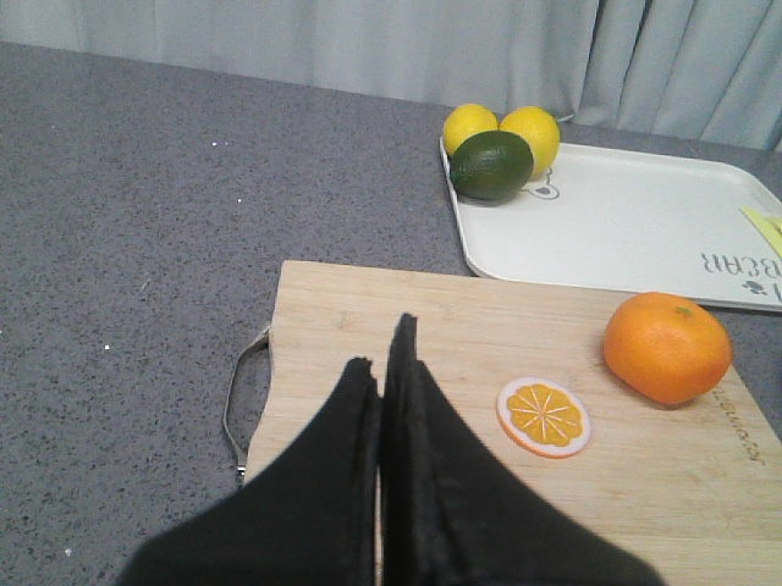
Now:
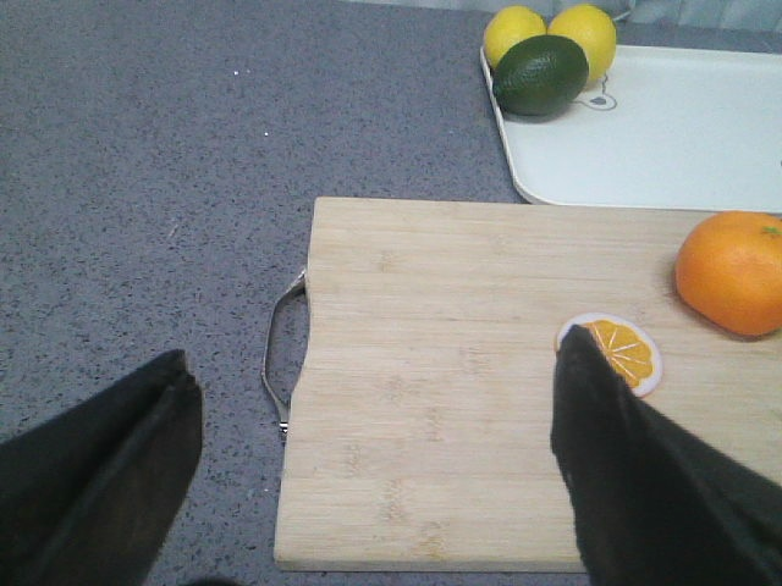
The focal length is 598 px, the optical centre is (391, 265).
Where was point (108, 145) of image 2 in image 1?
[88, 202]
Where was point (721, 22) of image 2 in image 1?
[653, 128]
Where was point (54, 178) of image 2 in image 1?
[33, 229]
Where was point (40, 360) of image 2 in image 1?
[9, 399]
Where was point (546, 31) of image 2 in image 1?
[498, 127]
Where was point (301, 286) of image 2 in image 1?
[264, 340]
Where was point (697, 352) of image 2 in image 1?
[621, 416]
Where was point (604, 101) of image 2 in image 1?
[548, 191]
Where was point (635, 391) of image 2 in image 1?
[565, 448]
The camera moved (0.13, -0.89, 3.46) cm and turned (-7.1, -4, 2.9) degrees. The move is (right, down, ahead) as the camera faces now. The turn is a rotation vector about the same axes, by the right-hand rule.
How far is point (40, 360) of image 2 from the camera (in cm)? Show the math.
Match in image 1: (9, 399)
Lens distortion: small
Corrected for the turn = (9, 399) rotated by (7.1, 4, -2.9) degrees = (77, 336)
Parallax in x = 77 - 40 = 37 px
Pixels from centre = 77 - 391 = -314 px
Depth = (focal length · move right - pixels from centre · move ahead) / parallax = (598 · 0.13 - (-314) · 3.46) / 37 = (77.74 - (-1086.44)) / 37 = 1164.18 / 37 = 31.5 cm
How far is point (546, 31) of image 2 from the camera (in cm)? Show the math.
Match in image 1: (498, 127)
Lens distortion: small
Corrected for the turn = (498, 127) rotated by (7.1, 4, -2.9) degrees = (537, 37)
Parallax in x = 537 - 546 = -9 px, too small to triangulate
Depth by eye ≈ 55.3 cm
